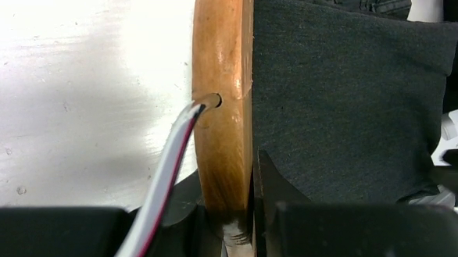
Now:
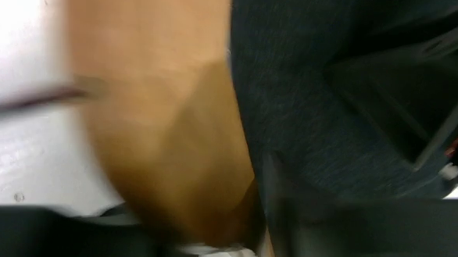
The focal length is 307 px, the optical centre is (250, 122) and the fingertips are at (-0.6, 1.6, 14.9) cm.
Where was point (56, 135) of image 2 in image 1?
[63, 137]
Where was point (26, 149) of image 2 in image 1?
[36, 146]
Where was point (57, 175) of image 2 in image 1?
[58, 173]
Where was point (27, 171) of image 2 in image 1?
[33, 167]
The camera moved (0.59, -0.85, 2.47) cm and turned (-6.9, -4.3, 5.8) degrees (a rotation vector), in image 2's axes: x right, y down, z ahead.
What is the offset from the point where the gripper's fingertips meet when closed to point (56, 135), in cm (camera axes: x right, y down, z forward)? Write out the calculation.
In image 1: (63, 137)
Lens distortion: small
Corrected for the turn = (63, 137) rotated by (6.9, 4.3, -5.8) degrees = (94, 117)
Parallax in x = 94 - 56 = 38 px
Pixels from centre = 94 - 250 = -156 px
Depth = (focal length * move right - pixels from centre * move ahead) / parallax = (307 * 0.59 - (-156) * 2.47) / 38 = (181.13 - (-385.32)) / 38 = 566.45 / 38 = 14.9 cm
Right of the camera ~ -9.6 cm
Down from the camera ~ 0.7 cm
Offset = (right, down, depth) - fingertips = (-9.6, 0.7, 14.9) - (-0.6, 1.6, 14.9) = (-9.0, -0.9, 0.0) cm
Would the fingertips close on that exact spot? no
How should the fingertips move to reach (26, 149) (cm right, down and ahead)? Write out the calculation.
In image 1: (36, 146)
Lens distortion: small
Corrected for the turn = (36, 146) rotated by (6.9, 4.3, -5.8) degrees = (71, 128)
Parallax in x = 71 - 26 = 45 px
Pixels from centre = 71 - 250 = -179 px
Depth = (focal length * move right - pixels from centre * move ahead) / parallax = (307 * 0.59 - (-179) * 2.47) / 45 = (181.13 - (-442.13)) / 45 = 623.26 / 45 = 13.9 cm
Right of the camera ~ -10.3 cm
Down from the camera ~ 1.3 cm
Offset = (right, down, depth) - fingertips = (-10.3, 1.3, 13.9) - (-0.6, 1.6, 14.9) = (-9.7, -0.3, -1.0) cm
Would the fingertips close on that exact spot? no
